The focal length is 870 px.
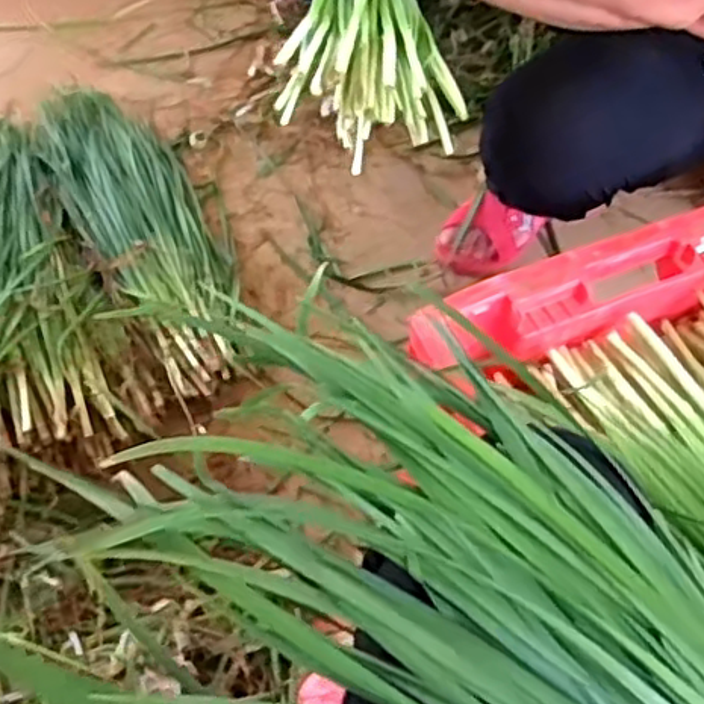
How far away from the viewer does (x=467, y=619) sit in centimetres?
41.1

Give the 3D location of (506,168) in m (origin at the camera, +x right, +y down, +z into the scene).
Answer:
(0.154, -0.185, 0.878)

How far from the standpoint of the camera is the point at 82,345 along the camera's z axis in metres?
0.91

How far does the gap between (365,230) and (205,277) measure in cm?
25.1

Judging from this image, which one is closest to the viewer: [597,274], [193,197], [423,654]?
[423,654]

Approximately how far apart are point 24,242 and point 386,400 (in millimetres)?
683

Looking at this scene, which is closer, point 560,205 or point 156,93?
point 560,205

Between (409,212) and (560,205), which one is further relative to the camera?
(409,212)

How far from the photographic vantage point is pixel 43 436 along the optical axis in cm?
83.7

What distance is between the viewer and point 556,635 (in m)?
0.42

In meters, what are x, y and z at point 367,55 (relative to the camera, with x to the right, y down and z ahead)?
(0.014, -0.260, 0.747)

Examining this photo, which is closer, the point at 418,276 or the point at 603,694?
the point at 603,694

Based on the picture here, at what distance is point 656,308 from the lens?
0.81m

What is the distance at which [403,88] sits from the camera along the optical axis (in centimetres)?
76.2

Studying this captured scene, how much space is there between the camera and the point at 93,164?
3.685ft

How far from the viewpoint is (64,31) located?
4.426ft

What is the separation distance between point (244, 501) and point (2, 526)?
520mm

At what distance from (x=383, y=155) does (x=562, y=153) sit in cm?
45.0

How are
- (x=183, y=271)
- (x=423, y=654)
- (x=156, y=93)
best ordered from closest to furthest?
(x=423, y=654)
(x=183, y=271)
(x=156, y=93)

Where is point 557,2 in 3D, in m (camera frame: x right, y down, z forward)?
(0.185, -0.315, 0.777)

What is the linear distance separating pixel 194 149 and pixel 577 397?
719mm

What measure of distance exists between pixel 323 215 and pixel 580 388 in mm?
555

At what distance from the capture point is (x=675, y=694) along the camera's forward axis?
419mm
